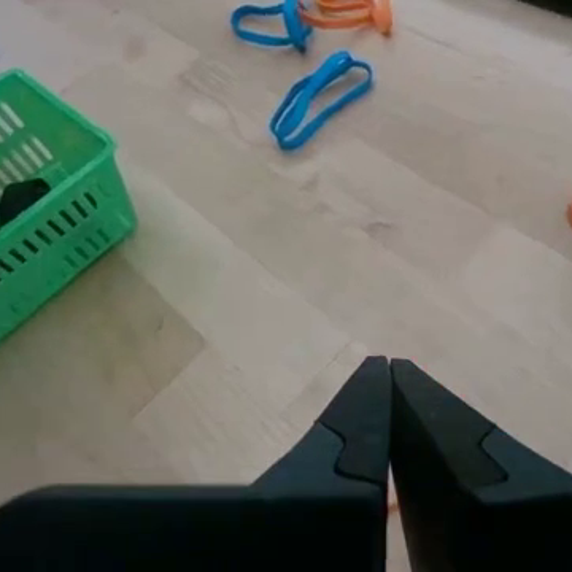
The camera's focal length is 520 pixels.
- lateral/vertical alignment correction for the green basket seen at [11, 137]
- 206 millimetres left, 34 millimetres up
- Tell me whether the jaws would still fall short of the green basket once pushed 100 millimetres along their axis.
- yes
